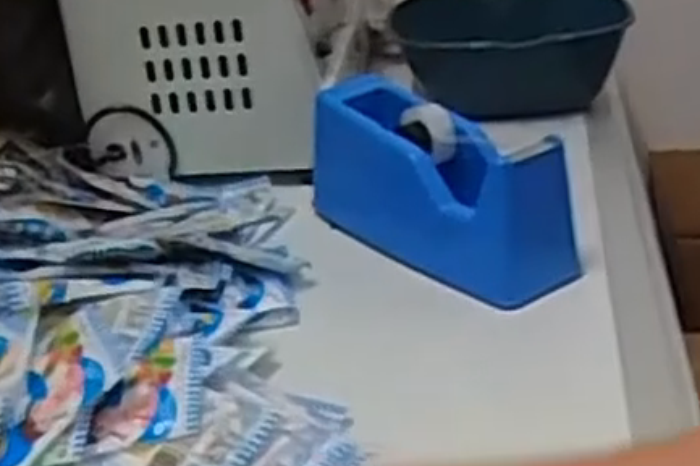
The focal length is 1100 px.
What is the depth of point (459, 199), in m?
0.698
